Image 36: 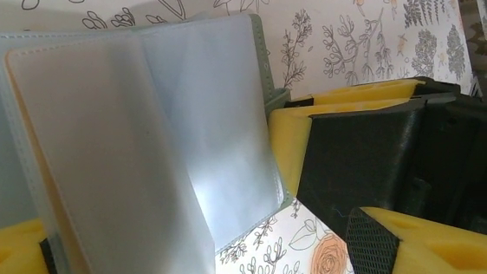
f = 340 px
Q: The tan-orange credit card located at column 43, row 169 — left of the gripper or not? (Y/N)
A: Y
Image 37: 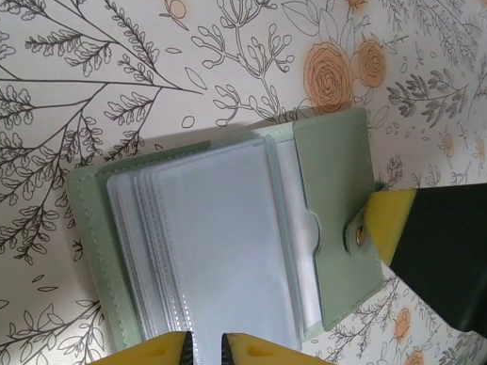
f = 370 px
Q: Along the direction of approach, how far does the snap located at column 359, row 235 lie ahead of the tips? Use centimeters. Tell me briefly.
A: About 10.4 centimetres.
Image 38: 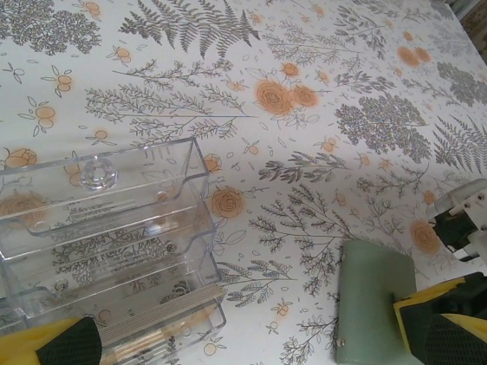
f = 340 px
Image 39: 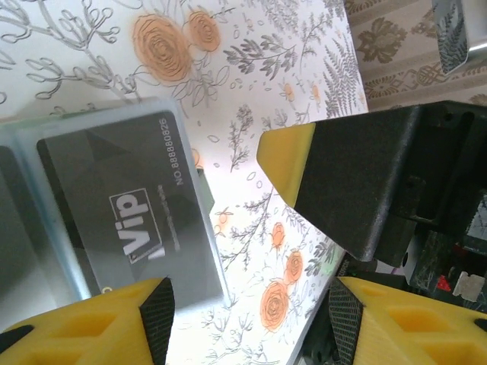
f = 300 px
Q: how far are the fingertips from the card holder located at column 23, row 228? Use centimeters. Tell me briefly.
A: Something like 8.8 centimetres.
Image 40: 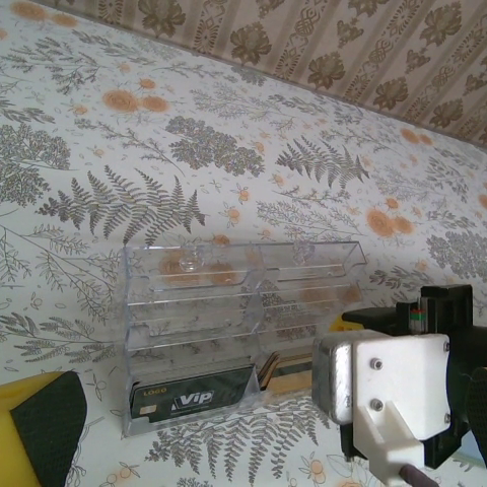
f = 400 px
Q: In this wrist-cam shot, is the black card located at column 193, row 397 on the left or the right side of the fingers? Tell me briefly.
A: Left!
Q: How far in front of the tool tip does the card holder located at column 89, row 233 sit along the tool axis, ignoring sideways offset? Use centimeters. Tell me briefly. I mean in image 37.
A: 3.5 centimetres ahead.
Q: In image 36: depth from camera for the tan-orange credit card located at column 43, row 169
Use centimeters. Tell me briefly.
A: Close to 8.6 centimetres.
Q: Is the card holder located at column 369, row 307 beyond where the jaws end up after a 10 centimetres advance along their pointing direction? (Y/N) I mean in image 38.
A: Y
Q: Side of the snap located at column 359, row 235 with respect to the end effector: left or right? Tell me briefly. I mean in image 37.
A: Right, I think.
